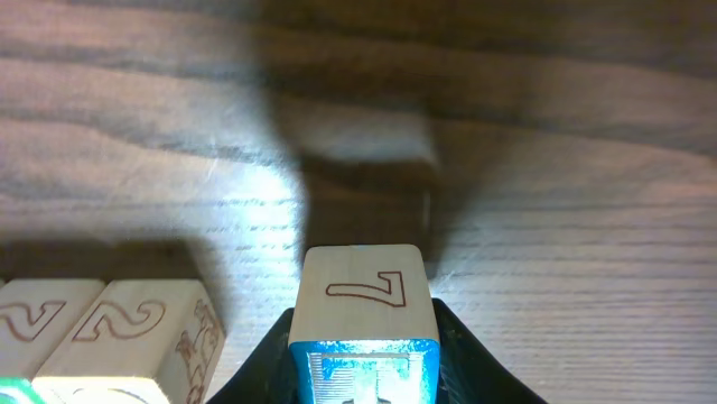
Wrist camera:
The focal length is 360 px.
(1) Kindly provide the distance between the surface at 636,145 and the surface at 271,293. Use cm. Format: JSON
Solution: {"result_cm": 10}
(2) Depth of the surface at 271,293 from the viewer, in cm? Format: JSON
Solution: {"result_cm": 11}
(3) How far are the surface at 243,45 and the surface at 458,69 from each other, in cm? Format: JSON
Solution: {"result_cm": 4}
